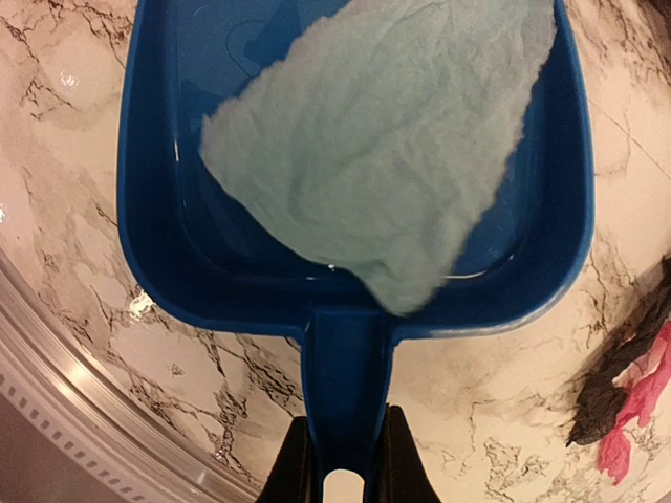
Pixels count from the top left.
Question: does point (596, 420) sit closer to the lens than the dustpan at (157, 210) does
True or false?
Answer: False.

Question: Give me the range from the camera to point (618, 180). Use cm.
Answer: It's 10.6 centimeters away.

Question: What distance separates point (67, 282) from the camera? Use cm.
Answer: About 12.9 centimeters from the camera.

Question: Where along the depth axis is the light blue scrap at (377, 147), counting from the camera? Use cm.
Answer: That's 8.0 centimeters.

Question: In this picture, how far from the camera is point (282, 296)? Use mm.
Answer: I'd say 95 millimeters.

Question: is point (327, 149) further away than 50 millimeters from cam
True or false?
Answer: True.

